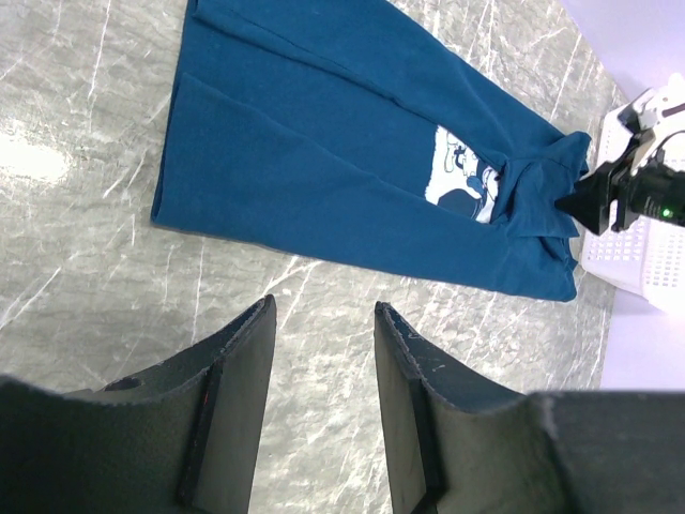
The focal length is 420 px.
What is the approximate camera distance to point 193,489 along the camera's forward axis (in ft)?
0.23

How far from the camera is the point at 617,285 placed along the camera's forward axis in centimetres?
74.2

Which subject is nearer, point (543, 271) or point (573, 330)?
point (543, 271)

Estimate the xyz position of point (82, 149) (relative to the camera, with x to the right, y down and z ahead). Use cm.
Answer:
(-15.5, -6.6, 24.8)

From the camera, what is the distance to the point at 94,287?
25.8 centimetres

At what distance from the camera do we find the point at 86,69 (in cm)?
24.6

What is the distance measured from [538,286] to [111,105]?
550 mm

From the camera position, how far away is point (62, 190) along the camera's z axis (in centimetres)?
24.3

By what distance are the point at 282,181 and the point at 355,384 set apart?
0.669ft

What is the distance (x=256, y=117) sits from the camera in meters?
0.31

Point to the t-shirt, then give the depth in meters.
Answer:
[321, 162], 0.353 meters

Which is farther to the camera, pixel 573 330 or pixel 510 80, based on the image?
pixel 573 330

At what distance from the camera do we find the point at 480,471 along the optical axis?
48mm

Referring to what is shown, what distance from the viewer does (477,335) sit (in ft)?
1.72

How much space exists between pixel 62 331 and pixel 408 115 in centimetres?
34.2

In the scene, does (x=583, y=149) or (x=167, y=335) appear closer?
(x=167, y=335)

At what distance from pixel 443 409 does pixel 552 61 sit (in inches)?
27.02

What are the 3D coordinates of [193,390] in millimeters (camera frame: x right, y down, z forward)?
(-25, 22, 71)
